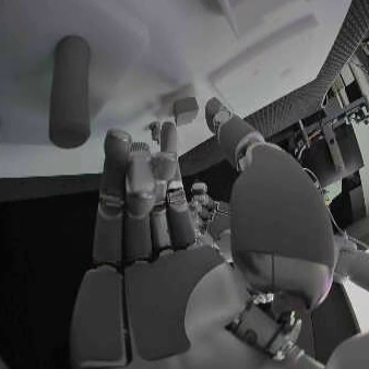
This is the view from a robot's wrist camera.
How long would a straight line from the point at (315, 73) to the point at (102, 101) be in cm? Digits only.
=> 28.6
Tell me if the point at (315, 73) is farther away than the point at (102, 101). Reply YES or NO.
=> YES.
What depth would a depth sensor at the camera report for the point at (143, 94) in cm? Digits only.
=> 11.4
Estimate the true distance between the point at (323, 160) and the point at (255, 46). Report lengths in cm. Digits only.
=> 126.8
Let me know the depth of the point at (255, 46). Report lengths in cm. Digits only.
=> 9.0
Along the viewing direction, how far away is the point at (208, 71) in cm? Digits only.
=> 11.0
